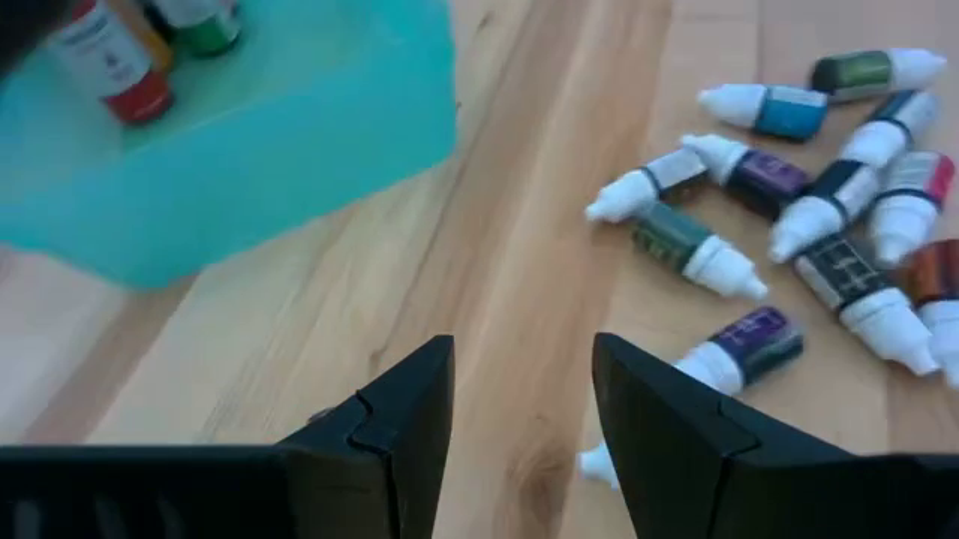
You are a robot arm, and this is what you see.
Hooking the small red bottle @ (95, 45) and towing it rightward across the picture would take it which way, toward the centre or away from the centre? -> Toward the centre.
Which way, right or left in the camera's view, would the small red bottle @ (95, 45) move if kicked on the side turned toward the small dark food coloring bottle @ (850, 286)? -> Left.
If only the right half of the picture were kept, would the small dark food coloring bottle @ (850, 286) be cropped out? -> No.
